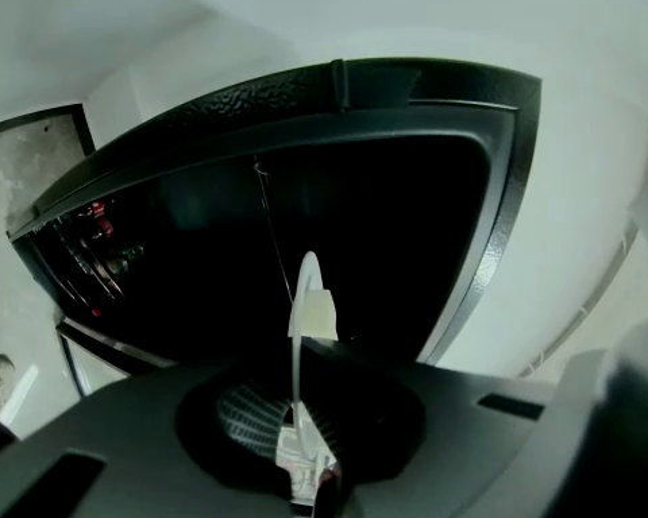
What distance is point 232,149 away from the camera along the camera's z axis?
85mm

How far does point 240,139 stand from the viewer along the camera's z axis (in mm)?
82

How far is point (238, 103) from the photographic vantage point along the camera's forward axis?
7.2 cm

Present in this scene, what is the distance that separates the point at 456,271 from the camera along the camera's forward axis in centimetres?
13.2

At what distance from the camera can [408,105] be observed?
2.75 inches

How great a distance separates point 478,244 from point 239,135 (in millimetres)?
150

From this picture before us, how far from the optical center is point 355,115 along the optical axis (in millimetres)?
74

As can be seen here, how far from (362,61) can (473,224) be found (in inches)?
4.13

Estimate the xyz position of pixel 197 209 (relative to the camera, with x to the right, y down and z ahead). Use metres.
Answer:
(-0.306, -0.118, 0.428)

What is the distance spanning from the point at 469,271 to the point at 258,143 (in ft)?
0.500

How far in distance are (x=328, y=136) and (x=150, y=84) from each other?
74.3cm

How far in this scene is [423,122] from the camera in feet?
0.242

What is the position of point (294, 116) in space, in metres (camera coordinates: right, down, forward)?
(-0.011, -0.062, 0.075)

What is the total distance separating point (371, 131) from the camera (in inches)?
3.07

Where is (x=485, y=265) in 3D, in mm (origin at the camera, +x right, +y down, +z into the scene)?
(111, 6, 125)

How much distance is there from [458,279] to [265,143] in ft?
0.492

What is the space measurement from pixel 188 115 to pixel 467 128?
136 mm

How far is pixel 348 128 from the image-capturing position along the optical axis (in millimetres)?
77
